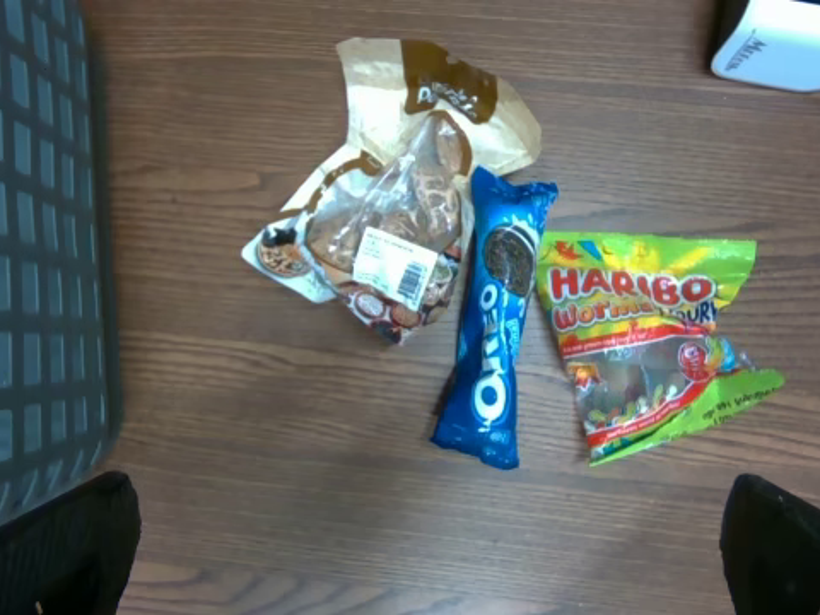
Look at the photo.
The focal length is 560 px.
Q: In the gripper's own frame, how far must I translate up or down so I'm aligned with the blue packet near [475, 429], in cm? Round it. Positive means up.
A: -15
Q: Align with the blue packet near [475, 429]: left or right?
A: right
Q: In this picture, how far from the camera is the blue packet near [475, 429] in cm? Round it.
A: 36
